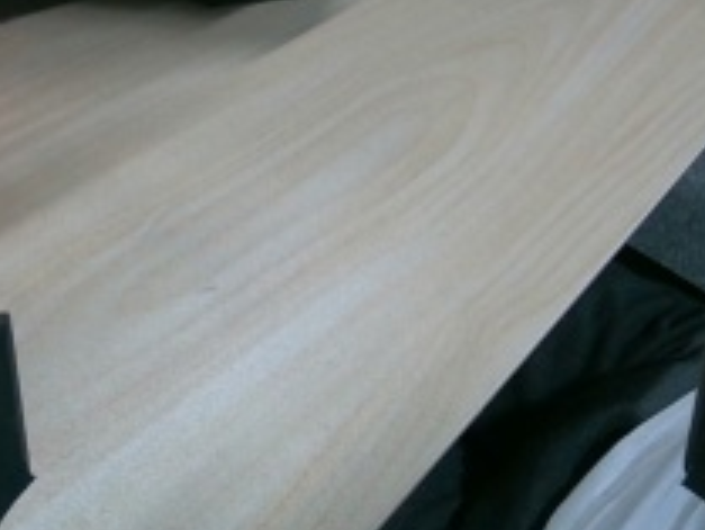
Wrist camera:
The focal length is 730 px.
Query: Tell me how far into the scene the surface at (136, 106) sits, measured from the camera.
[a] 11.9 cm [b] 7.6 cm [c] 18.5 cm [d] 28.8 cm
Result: [c]
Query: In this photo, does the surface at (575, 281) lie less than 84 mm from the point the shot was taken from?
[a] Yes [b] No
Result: [b]
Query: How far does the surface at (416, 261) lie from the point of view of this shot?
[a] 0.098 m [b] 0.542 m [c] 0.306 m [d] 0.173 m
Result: [d]
